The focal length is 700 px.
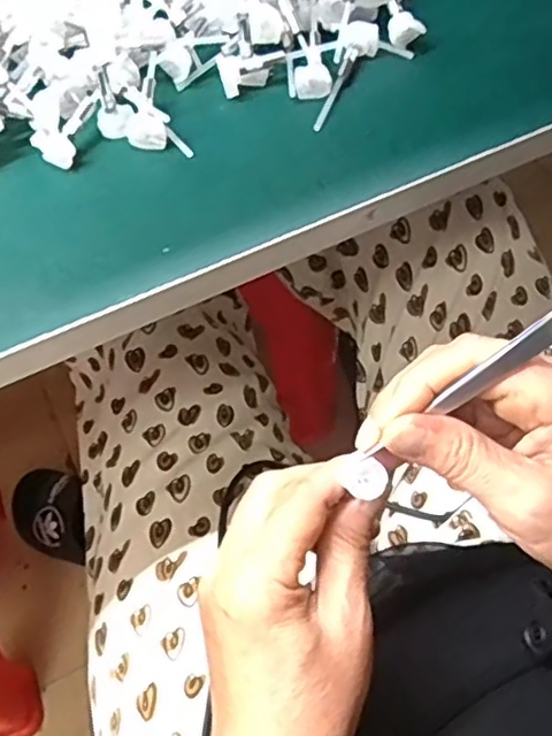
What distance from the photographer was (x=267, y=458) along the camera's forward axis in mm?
509

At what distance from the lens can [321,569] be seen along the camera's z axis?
27.8 cm

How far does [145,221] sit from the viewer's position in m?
0.330

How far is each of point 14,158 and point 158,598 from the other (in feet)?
0.857

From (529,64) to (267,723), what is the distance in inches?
13.99

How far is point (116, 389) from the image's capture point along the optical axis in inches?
21.80

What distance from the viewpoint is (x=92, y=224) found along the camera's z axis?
1.085ft

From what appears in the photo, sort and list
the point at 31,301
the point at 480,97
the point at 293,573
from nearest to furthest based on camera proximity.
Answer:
the point at 293,573, the point at 31,301, the point at 480,97

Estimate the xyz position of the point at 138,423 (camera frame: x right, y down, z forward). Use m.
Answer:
(-0.100, 0.041, 0.521)

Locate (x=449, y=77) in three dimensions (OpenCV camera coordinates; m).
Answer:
(0.094, -0.157, 0.377)

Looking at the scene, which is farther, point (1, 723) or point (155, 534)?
point (1, 723)

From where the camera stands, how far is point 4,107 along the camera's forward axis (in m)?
0.344

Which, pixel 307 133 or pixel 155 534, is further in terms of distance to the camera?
pixel 155 534

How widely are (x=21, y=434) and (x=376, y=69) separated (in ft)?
2.770

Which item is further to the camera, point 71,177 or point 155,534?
point 155,534

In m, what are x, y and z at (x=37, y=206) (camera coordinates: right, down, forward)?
(-0.111, -0.075, 0.338)

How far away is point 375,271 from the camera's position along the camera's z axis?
528mm

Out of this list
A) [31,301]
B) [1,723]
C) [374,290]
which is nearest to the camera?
[31,301]

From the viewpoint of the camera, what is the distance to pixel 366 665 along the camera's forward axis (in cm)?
26.0

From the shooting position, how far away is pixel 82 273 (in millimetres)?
315

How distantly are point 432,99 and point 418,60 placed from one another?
29 mm

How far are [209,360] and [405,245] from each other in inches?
6.74

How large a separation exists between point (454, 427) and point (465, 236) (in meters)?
0.276
